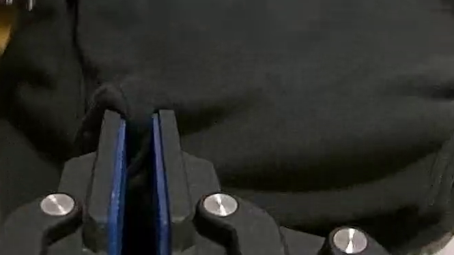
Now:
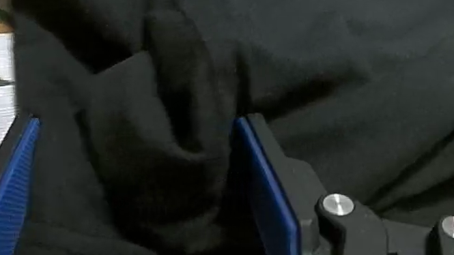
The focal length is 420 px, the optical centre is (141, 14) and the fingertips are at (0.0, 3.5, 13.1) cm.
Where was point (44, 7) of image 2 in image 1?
[15, 116]
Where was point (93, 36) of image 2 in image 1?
[51, 138]
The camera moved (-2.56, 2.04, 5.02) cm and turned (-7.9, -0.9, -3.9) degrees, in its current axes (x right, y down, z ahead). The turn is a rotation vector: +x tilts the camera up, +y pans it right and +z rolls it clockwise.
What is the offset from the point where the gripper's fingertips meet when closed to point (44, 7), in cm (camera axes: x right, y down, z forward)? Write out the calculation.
In image 1: (15, 116)
Lens distortion: too large to triangulate
Depth by eye ≈ 14.6 cm
Right of the camera = (x - centre x) × depth / focal length = (44 - 141) × 14.6 / 420 = -3.4 cm
Down from the camera = (y - centre y) × depth / focal length = (7 - 14) × 14.6 / 420 = -0.2 cm
Offset = (right, down, depth) - fingertips = (-3.4, -0.2, 14.6) - (0.0, 3.5, 13.1) = (-3.4, -3.7, 1.5) cm
Would the fingertips close on that exact spot? no
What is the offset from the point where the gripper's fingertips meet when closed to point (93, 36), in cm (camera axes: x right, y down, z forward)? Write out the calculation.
In image 1: (51, 138)
Lens distortion: too large to triangulate
Depth by eye ≈ 13.8 cm
Right of the camera = (x - centre x) × depth / focal length = (93 - 141) × 13.8 / 420 = -1.6 cm
Down from the camera = (y - centre y) × depth / focal length = (36 - 14) × 13.8 / 420 = 0.7 cm
Offset = (right, down, depth) - fingertips = (-1.6, 0.7, 13.8) - (0.0, 3.5, 13.1) = (-1.6, -2.8, 0.7) cm
Would the fingertips close on that exact spot? no
